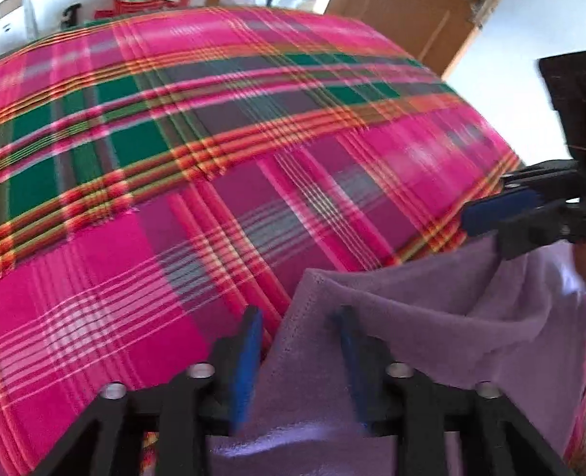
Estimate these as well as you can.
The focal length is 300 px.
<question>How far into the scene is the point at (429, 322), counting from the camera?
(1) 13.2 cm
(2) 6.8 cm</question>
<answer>(1)</answer>
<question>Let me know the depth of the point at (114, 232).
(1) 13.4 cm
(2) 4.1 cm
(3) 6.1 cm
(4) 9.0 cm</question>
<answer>(1)</answer>
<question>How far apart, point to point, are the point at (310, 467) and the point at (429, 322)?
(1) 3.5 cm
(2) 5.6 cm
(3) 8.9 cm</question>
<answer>(3)</answer>
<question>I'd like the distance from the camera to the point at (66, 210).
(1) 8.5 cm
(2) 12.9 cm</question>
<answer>(2)</answer>
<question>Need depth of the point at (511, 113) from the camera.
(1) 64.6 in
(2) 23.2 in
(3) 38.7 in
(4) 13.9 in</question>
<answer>(3)</answer>
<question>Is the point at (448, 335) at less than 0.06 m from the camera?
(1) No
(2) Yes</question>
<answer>(1)</answer>
